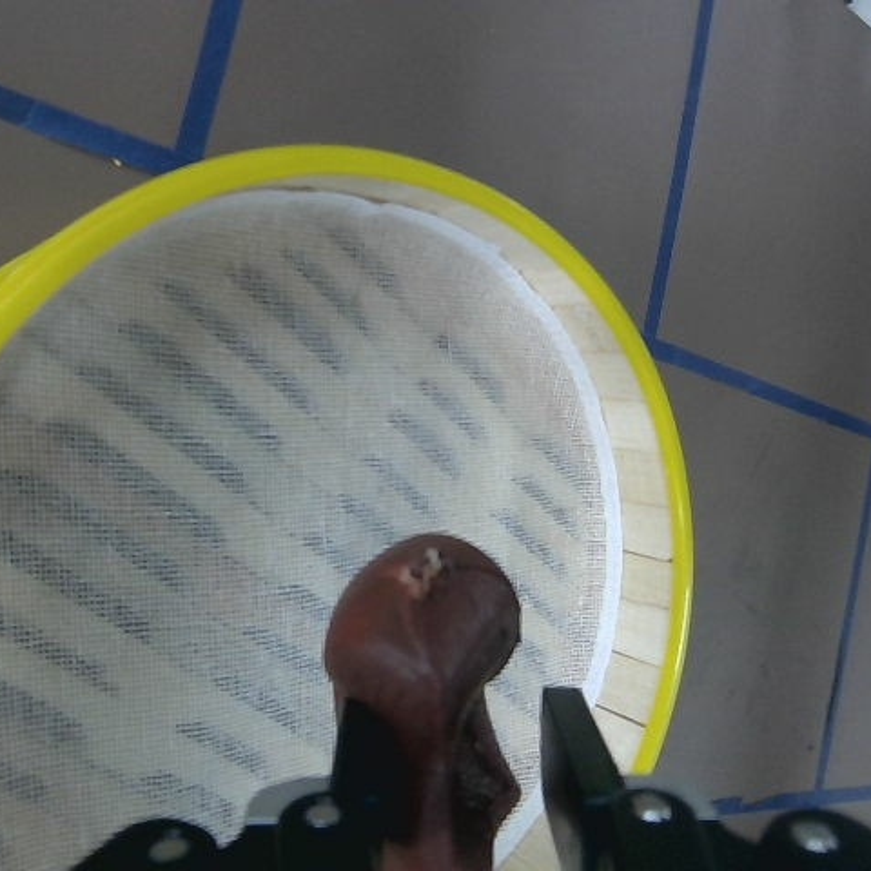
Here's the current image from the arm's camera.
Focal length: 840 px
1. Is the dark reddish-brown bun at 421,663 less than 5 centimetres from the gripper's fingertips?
yes
